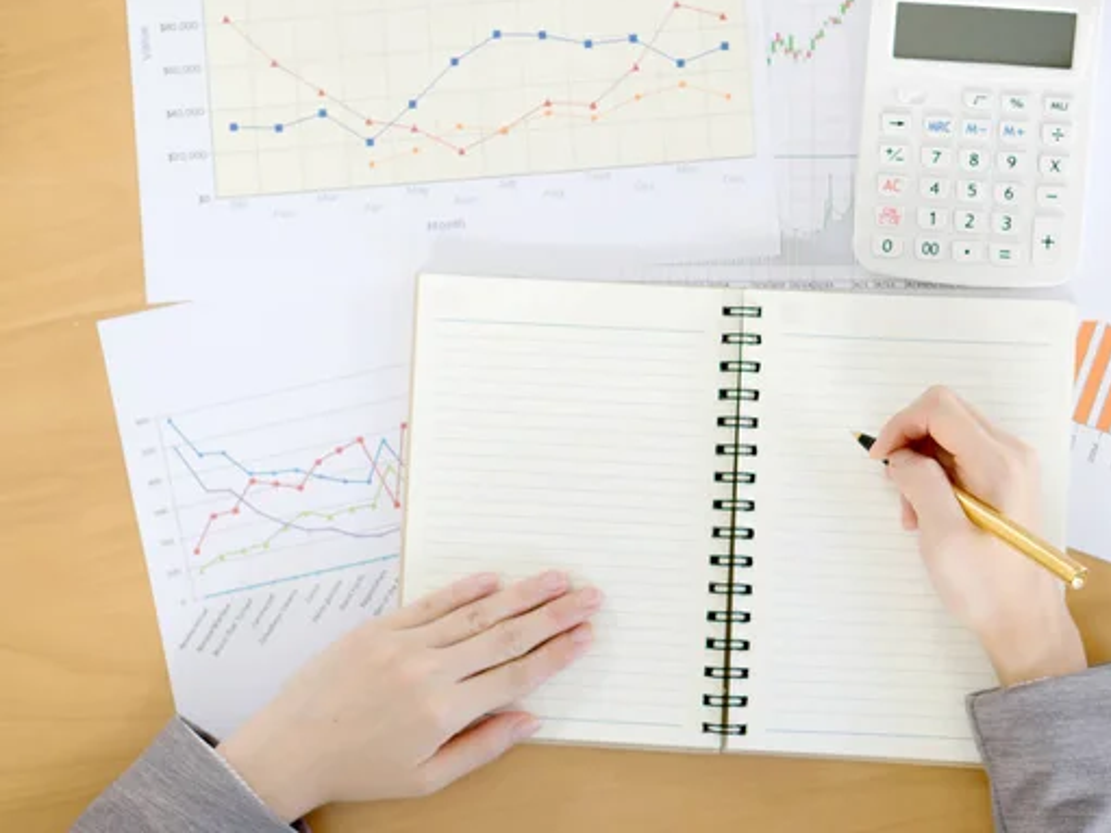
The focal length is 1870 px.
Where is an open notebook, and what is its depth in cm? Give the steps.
Location: (716, 499)
Endpoints: (416, 420), (1062, 538)
Apparent span = √((1062 − 416)² + (538 − 420)²) = 657 px
Real span ≈ 30.1 cm
Depth = focal length × real span / apparent span = 1870 × 30.1 / 657 = 85.7 cm
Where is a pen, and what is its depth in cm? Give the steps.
Location: (1012, 533)
Endpoints: (853, 431), (1085, 581)
Apparent span = √((1085 − 853)² + (581 − 431)²) = 276 px
Real span ≈ 11.6 cm
Depth = focal length × real span / apparent span = 1870 × 11.6 / 276 = 78.6 cm
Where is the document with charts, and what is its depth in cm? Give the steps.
Location: (261, 483)
Endpoints: (240, 723), (279, 305)
Apparent span = √((279 − 240)² + (723 − 305)²) = 420 px
Real span ≈ 19.7 cm
Depth = focal length × real span / apparent span = 1870 × 19.7 / 420 = 87.7 cm
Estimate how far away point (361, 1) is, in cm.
89.1
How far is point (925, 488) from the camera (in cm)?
82.3
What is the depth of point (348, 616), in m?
0.874
